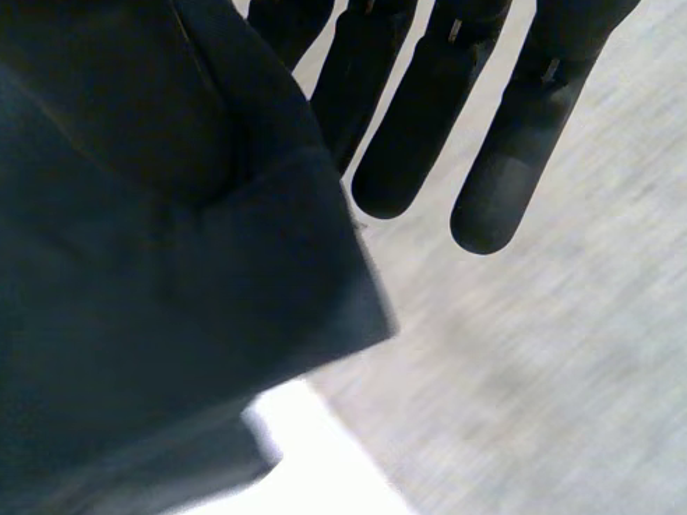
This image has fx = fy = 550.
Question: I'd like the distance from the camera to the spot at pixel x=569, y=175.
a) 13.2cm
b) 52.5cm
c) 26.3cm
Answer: b

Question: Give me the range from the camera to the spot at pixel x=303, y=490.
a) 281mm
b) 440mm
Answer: b

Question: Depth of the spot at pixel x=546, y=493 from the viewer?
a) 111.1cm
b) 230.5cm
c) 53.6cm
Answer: c

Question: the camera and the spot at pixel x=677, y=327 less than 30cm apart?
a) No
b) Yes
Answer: a

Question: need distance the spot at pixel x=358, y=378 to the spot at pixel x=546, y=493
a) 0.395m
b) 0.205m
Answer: b

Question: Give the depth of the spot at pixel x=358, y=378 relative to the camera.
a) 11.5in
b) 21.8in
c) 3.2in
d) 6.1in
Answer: b

